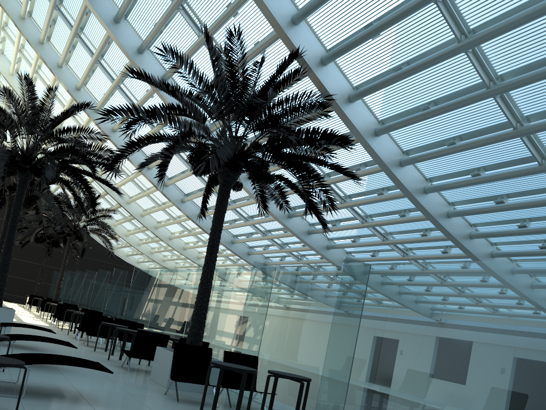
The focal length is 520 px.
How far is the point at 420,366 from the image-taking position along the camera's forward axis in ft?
21.0

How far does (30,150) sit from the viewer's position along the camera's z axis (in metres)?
14.2

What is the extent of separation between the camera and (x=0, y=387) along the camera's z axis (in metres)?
6.20

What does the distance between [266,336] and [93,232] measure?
20005 millimetres

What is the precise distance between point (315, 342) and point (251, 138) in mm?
8778

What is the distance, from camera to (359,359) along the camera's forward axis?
24.2 feet

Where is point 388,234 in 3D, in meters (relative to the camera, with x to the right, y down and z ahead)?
(3.54, 0.90, 16.01)

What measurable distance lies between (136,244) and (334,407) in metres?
27.8

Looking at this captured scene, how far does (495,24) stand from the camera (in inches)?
353

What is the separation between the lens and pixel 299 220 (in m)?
18.0

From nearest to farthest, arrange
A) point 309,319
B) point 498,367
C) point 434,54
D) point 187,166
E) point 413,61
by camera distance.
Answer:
1. point 498,367
2. point 309,319
3. point 434,54
4. point 413,61
5. point 187,166

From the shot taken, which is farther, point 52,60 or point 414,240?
point 52,60

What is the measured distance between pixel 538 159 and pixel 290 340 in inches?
225

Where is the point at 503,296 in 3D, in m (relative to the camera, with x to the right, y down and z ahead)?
(2.59, 1.02, 5.74)

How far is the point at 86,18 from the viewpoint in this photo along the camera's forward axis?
17.5 meters

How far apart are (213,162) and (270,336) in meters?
3.43

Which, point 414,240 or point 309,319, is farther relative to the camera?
point 414,240

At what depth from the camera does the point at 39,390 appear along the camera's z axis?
6485 mm

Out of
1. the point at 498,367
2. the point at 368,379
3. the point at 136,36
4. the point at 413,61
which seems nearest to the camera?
the point at 498,367

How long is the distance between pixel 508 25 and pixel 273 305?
596cm

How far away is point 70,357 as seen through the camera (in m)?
6.86

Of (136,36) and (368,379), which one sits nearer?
(368,379)

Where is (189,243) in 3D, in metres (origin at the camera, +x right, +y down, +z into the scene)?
(-4.59, 2.08, 28.51)
